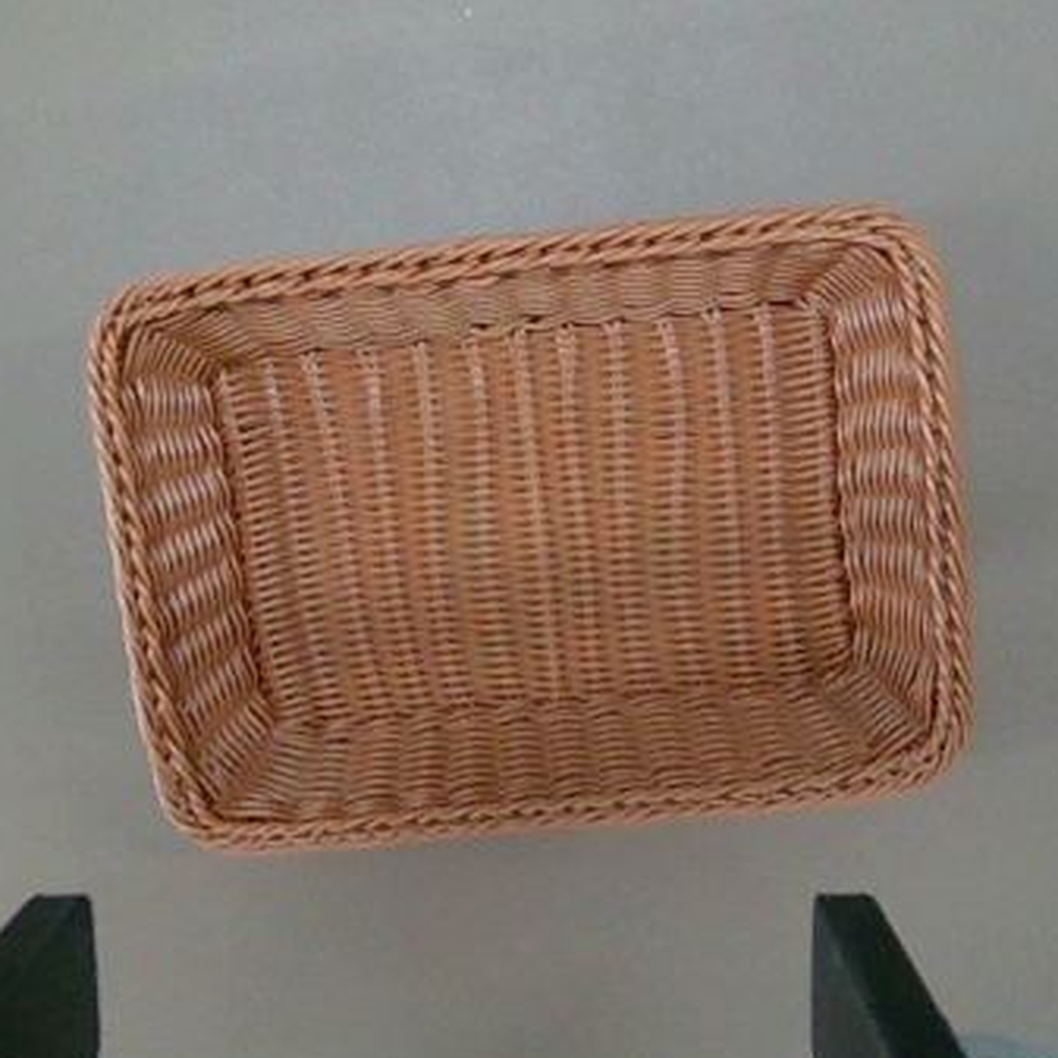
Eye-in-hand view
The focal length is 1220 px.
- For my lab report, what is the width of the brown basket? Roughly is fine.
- Approx. 241 mm
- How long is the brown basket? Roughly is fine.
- Approx. 339 mm
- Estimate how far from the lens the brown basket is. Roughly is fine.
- Approx. 549 mm
